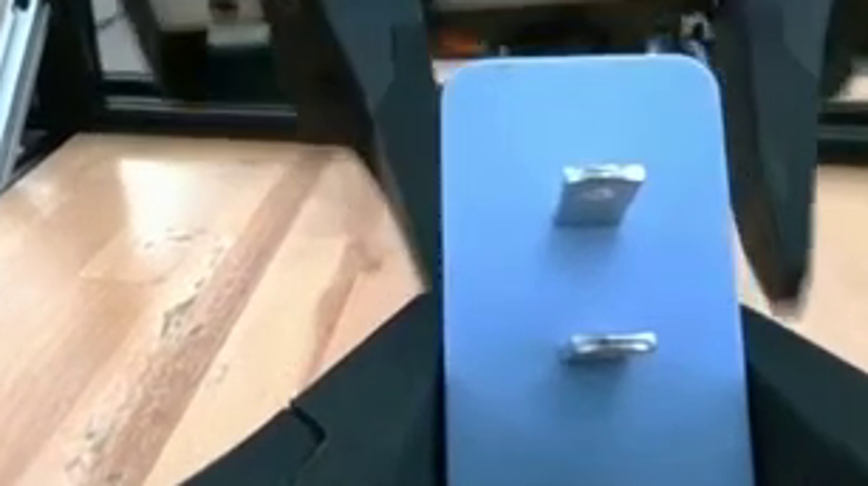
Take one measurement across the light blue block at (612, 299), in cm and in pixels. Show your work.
Actual size ≈ 2.8 cm
Opposite edges: (445, 304), (737, 296)
Size in the image = √((737 − 445)² + (304 − 296)²) = 292 px
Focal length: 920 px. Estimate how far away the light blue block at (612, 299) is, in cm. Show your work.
Distance = focal length × actual size ÷ size in the image = 920 × 2.8 ÷ 292 = 8.8 cm
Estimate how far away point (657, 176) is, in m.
0.090
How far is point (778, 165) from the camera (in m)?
0.138
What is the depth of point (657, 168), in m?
0.090
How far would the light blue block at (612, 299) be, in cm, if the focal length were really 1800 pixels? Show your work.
Distance = focal length × actual size ÷ size in the image = 1800 × 2.8 ÷ 292 = 17.3 cm
